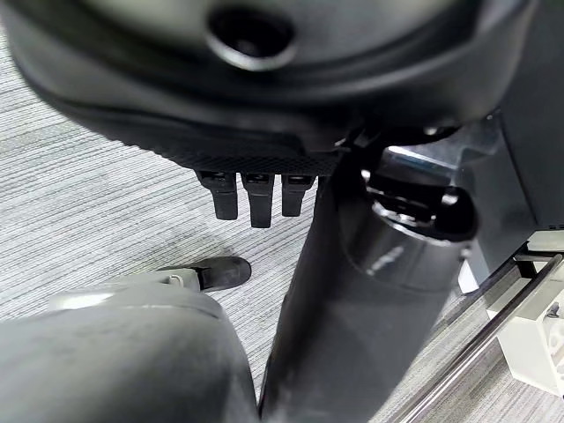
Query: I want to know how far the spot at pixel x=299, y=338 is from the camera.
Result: ~3.2 inches
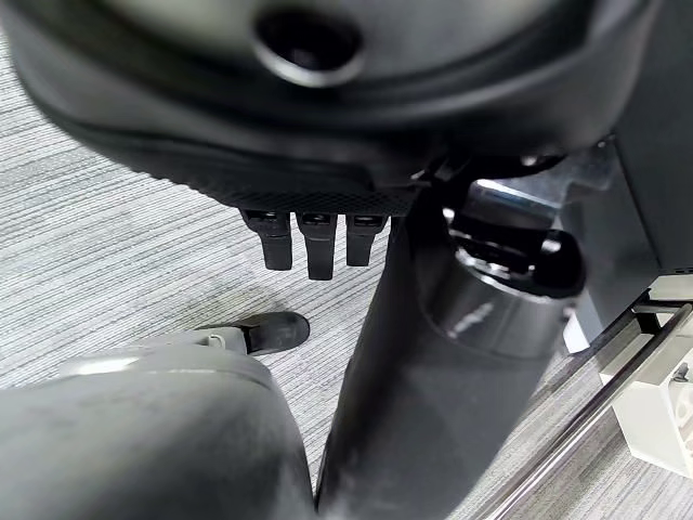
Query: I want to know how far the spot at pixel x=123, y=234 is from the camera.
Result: ~19.9 inches
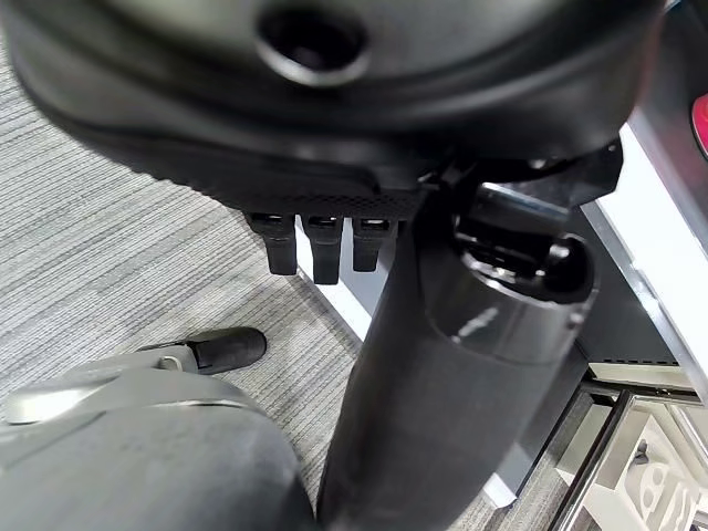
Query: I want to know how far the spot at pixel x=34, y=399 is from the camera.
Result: ~8.3 inches
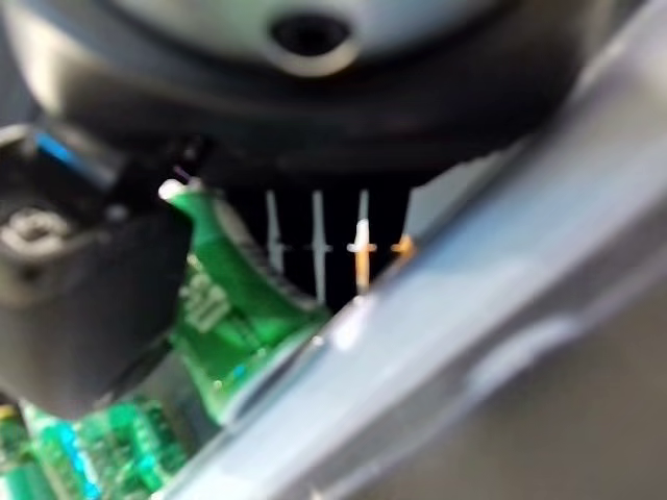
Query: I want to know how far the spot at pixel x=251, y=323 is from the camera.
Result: ~3.2 inches
